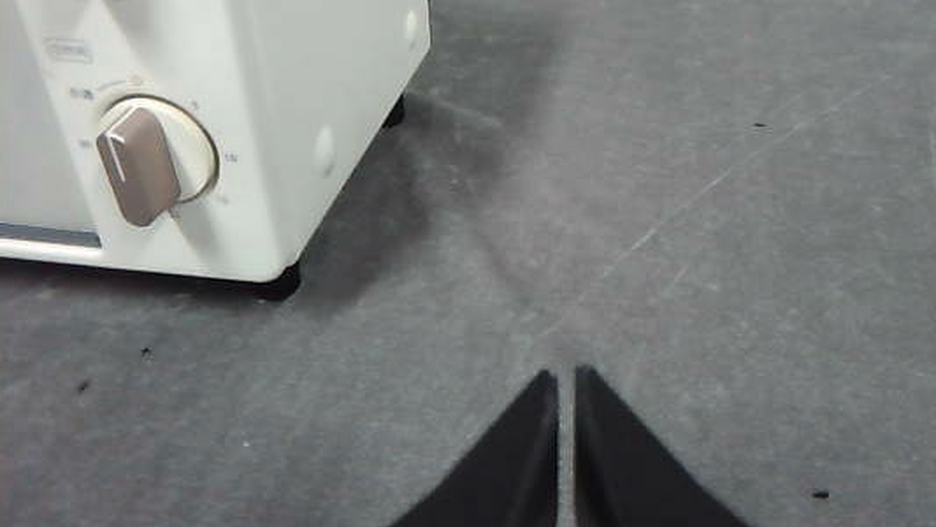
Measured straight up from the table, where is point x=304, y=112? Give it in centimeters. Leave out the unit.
7.7
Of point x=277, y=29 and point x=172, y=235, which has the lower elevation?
point x=172, y=235
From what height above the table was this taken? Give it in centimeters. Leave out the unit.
20.8
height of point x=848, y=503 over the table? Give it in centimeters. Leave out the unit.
0.0
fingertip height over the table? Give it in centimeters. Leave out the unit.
11.4
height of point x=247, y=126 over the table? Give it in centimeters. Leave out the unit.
8.8
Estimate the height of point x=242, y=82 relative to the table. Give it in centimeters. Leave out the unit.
10.3
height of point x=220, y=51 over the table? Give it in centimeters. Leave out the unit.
11.2
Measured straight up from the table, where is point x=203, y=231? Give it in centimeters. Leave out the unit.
4.8
